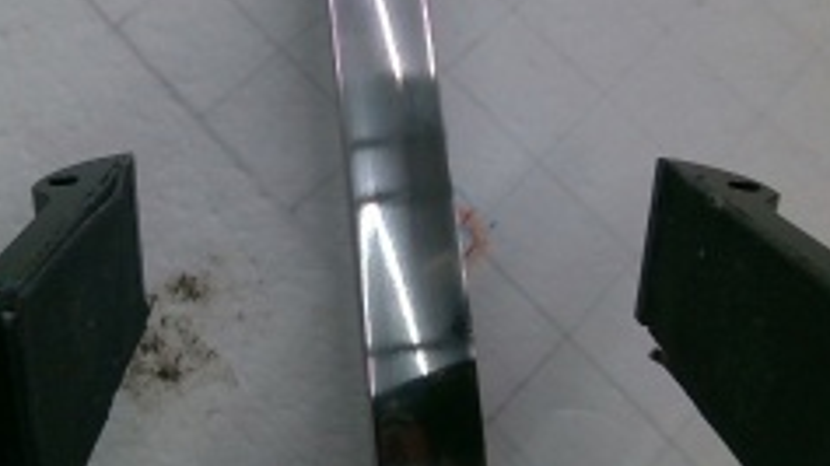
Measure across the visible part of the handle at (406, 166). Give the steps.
Actual size ≈ 1.7 cm
Endpoints: (350, 173), (447, 162)
Apparent size = √((447 − 350)² + (173 − 162)²) = 98 px
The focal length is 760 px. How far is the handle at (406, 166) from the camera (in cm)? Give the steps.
Distance = focal length × actual size ÷ apparent size = 760 × 1.7 ÷ 98 = 13.2 cm
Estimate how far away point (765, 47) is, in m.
0.149
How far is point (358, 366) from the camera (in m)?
0.126
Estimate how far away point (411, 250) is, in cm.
12.4
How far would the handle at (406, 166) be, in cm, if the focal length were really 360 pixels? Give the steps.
Distance = focal length × actual size ÷ apparent size = 360 × 1.7 ÷ 98 = 6.2 cm
